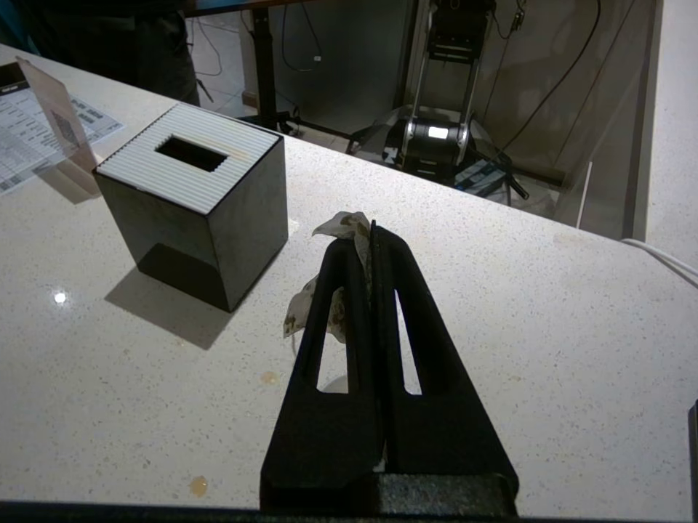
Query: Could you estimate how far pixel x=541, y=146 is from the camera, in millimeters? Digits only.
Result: 1734
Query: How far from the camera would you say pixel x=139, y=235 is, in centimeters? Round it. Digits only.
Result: 48
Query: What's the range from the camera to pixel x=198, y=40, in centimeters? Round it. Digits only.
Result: 195
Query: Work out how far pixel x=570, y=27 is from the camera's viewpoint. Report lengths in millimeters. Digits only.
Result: 1389
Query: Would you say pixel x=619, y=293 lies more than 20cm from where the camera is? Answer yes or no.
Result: yes
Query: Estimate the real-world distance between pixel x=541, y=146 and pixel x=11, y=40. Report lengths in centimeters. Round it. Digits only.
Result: 174
